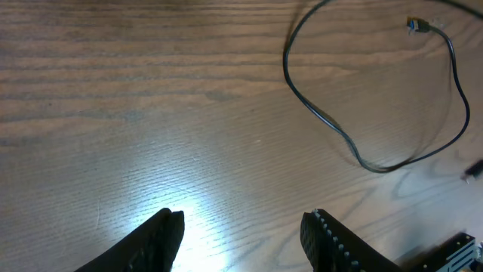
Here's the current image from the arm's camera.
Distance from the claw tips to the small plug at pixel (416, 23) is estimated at forty-one centimetres.
